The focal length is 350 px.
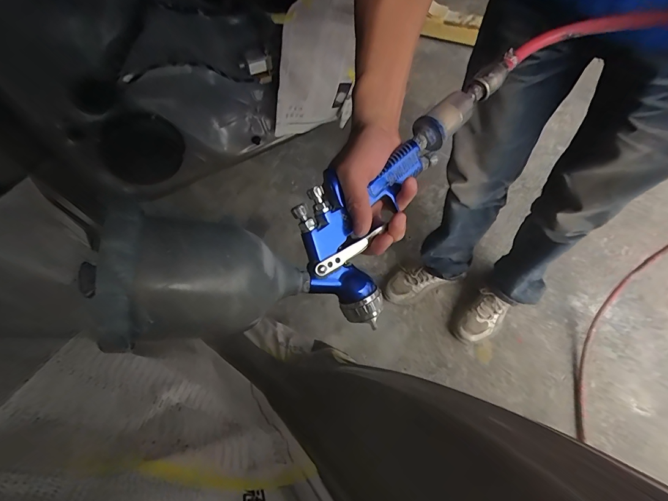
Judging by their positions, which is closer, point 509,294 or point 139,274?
point 139,274

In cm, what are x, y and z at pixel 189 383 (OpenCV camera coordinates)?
(-17.1, 15.8, 41.5)

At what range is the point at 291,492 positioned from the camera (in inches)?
11.09

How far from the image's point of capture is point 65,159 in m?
0.70

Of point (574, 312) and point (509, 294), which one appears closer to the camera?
point (509, 294)

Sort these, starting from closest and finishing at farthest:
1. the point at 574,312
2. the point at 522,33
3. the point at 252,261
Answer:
the point at 252,261 → the point at 522,33 → the point at 574,312

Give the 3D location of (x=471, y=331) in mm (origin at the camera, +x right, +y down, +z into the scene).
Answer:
(385, 227, 984)

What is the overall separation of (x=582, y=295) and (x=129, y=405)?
3.938 ft

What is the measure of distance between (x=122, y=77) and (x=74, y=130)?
0.490ft

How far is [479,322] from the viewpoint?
0.99 m

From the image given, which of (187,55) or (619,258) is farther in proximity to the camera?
(619,258)

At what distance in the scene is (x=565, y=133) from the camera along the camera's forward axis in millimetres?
1231

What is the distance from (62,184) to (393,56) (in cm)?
75.2

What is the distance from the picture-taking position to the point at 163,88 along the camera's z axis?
68.0cm

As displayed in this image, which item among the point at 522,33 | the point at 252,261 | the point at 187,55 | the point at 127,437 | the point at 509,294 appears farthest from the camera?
the point at 509,294

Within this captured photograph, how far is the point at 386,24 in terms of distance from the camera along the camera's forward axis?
1.057 ft

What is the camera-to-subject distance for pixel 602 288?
1.07 metres

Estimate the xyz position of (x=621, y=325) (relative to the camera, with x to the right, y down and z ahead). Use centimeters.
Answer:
(83.9, 22.0, 102.4)

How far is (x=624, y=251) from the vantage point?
1.10 meters

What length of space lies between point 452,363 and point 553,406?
10.97 inches

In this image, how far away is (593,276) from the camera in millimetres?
1090

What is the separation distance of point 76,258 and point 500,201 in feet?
3.12

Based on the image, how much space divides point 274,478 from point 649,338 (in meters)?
1.18
